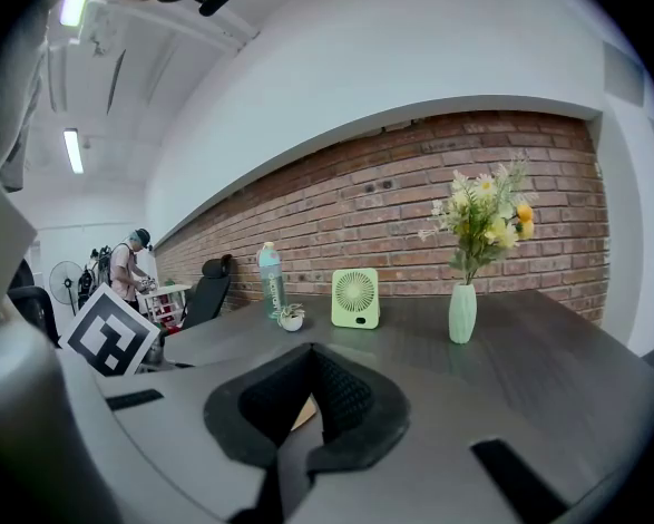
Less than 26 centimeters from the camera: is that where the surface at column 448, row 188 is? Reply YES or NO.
NO
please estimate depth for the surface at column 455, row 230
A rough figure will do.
26 centimeters
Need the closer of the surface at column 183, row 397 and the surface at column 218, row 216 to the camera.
the surface at column 183, row 397
